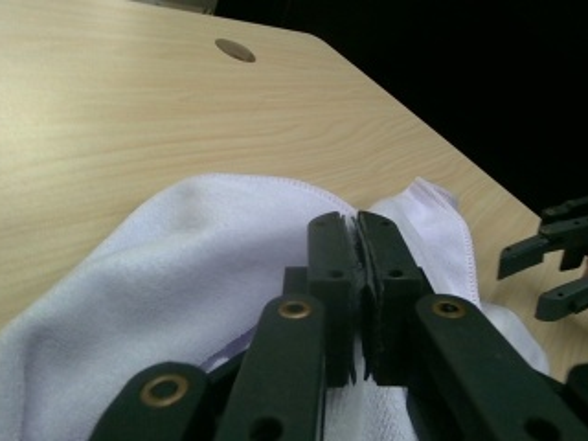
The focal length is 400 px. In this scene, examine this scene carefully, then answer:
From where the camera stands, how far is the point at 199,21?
481 millimetres

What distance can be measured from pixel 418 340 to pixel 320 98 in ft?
1.452

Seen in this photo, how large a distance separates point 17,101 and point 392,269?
272 millimetres

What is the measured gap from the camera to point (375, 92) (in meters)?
0.588

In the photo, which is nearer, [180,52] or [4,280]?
[4,280]

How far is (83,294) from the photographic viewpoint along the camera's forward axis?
0.136 metres

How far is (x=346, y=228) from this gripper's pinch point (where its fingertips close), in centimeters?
1.1

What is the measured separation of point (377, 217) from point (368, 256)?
0.86 inches

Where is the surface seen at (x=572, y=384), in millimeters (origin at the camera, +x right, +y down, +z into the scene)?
(37, 22, 51)

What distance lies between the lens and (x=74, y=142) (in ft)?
0.821

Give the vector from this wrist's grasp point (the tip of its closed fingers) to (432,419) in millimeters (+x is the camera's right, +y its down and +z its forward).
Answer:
(8, 25, -49)

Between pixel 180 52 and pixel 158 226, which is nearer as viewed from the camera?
pixel 158 226

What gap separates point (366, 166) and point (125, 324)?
1.002 feet

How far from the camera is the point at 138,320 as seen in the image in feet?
0.475

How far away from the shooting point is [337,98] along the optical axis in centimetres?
50.1

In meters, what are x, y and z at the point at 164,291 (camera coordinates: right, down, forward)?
(-0.048, 0.027, 0.152)

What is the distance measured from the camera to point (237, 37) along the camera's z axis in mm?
500

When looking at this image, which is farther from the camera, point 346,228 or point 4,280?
point 4,280

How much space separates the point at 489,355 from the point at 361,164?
1.163 ft

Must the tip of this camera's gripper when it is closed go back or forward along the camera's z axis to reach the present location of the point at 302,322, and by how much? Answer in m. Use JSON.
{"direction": "back", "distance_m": 0.047}

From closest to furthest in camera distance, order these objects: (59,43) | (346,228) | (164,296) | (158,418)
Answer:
1. (158,418)
2. (346,228)
3. (164,296)
4. (59,43)

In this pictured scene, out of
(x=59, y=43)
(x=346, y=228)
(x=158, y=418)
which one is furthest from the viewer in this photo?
(x=59, y=43)

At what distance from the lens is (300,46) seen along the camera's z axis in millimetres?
585

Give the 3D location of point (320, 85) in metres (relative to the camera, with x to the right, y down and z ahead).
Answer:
(0.035, -0.173, 0.508)

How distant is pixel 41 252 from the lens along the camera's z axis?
19.1 cm

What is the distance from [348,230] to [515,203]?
49.9 centimetres

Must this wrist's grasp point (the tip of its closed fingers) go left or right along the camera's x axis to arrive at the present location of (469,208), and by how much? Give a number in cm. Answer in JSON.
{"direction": "right", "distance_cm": 18.3}
